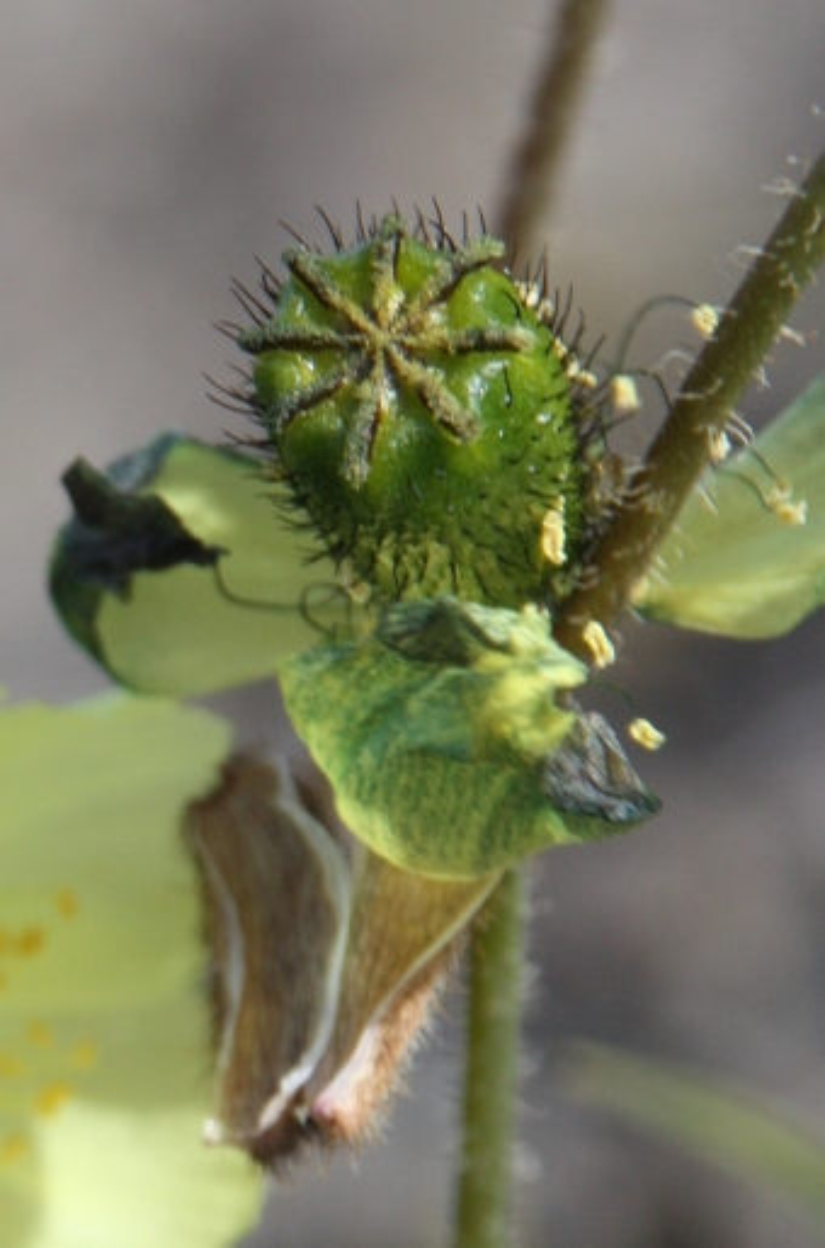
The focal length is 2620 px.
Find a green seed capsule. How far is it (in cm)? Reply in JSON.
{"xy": [425, 421], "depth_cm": 7.6}
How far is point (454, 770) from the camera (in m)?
0.07
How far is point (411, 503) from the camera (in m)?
0.08
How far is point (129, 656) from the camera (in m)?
0.10
